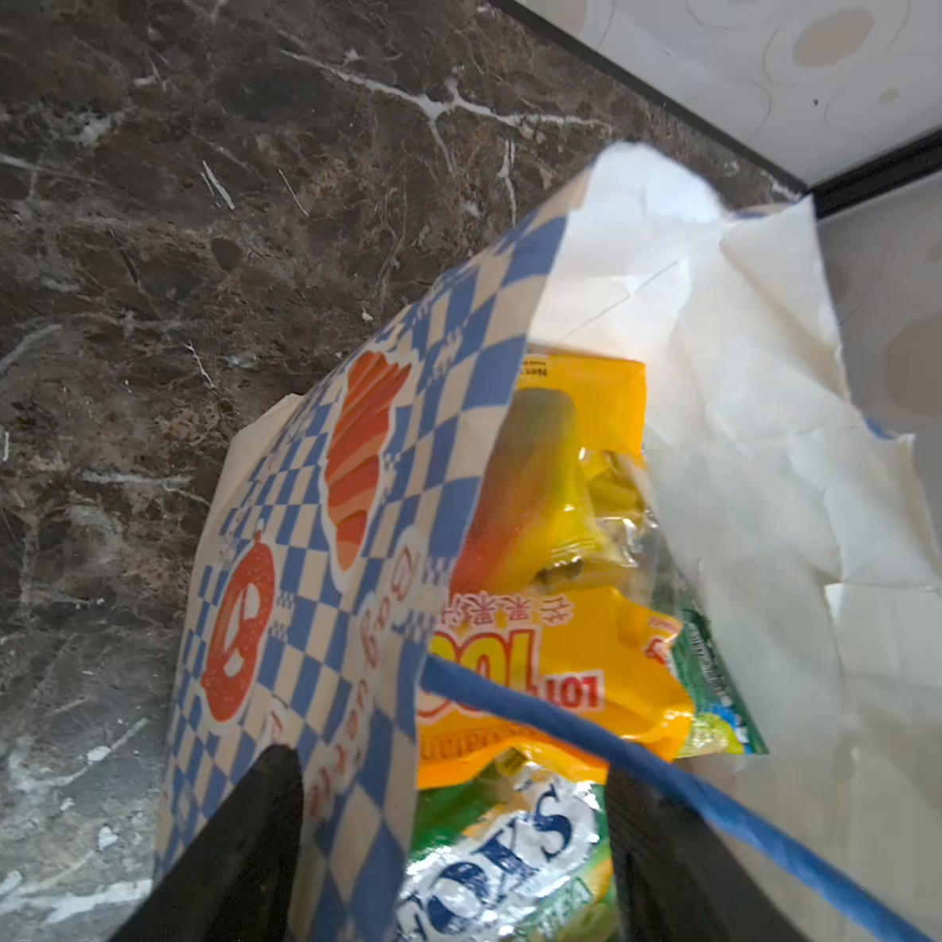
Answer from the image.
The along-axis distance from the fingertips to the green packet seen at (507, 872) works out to 43 millimeters.
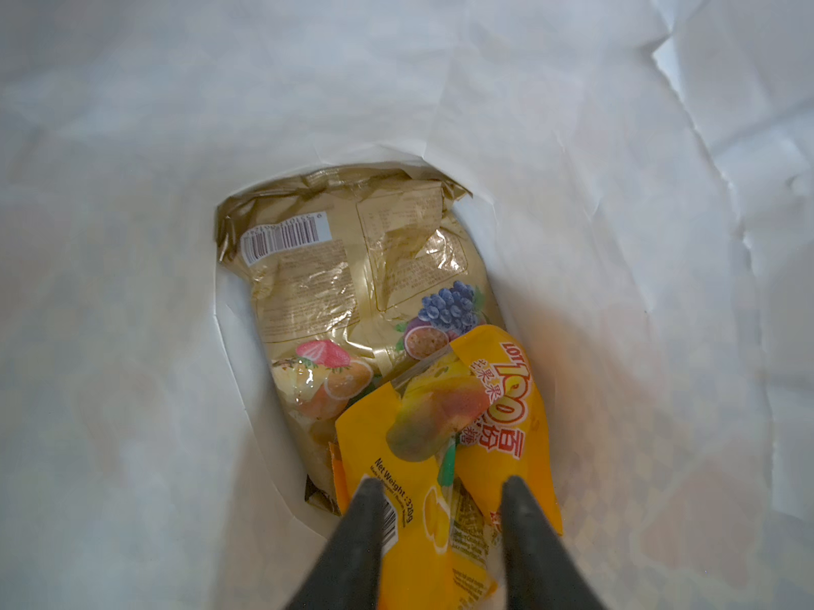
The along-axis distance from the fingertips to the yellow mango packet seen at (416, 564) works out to 37 millimeters.
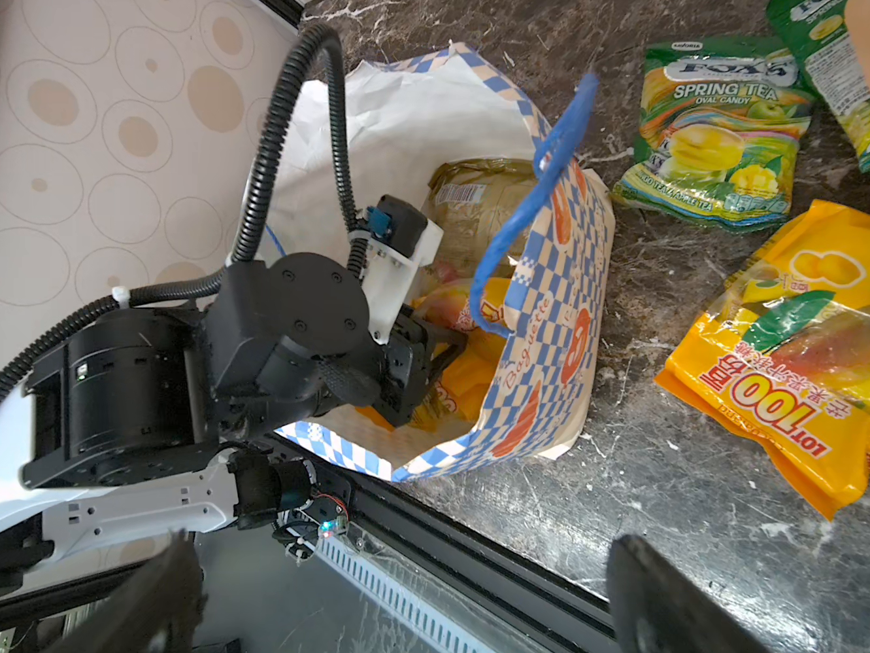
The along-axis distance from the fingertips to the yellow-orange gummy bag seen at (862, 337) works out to 169 millimeters.
